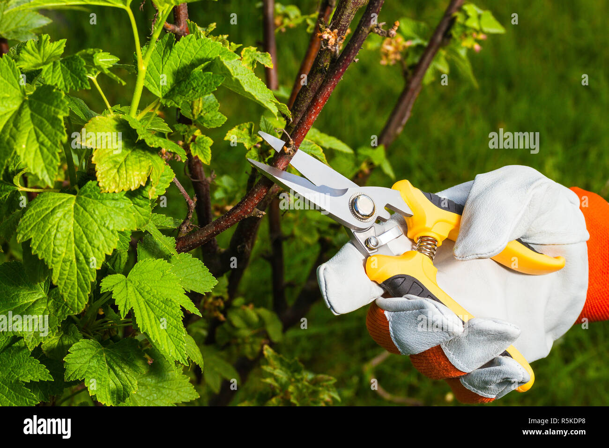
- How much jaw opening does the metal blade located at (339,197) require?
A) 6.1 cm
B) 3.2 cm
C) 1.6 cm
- C) 1.6 cm
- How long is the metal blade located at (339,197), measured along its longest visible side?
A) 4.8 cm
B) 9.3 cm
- B) 9.3 cm
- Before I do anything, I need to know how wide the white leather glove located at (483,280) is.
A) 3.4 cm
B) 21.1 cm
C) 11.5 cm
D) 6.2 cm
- C) 11.5 cm
